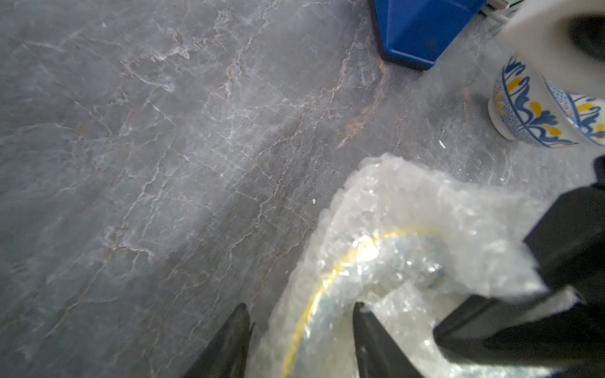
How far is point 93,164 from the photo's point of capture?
0.10 meters

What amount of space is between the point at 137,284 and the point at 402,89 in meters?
0.23

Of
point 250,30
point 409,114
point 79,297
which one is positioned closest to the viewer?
point 79,297

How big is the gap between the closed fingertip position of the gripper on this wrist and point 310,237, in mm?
41

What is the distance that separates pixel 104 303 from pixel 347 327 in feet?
0.35

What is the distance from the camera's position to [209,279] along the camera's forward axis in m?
0.10

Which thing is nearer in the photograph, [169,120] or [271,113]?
[169,120]

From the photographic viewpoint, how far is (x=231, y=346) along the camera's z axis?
7.0 centimetres

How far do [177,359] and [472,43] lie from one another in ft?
1.33

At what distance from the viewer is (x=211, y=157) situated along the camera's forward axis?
11.9cm

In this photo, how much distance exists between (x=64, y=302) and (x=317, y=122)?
0.15m

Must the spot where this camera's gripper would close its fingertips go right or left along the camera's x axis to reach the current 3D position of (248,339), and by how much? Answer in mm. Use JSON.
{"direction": "left", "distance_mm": 23}

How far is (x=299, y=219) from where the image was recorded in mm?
129

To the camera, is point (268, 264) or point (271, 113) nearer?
point (268, 264)

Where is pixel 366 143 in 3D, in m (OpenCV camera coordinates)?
(0.051, -0.034, 0.163)

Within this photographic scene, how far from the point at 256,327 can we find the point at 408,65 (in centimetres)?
23.5

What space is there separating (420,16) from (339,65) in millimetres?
68

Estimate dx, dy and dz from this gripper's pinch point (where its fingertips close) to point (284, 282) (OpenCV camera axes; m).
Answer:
(-0.009, -0.003, 0.021)

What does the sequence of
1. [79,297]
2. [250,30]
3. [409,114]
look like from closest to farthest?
[79,297]
[250,30]
[409,114]

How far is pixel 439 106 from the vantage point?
209mm

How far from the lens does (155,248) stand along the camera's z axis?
0.10 meters

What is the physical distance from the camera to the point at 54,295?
0.08 metres

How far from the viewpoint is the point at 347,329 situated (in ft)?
0.34

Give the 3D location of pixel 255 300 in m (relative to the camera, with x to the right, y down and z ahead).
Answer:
(-0.023, 0.053, 0.109)

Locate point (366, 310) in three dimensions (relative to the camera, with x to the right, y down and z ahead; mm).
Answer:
(27, 46, 87)

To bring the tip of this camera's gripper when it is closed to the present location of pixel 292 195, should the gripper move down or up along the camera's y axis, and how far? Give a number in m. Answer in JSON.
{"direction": "up", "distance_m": 0.047}

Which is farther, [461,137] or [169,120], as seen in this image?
[461,137]
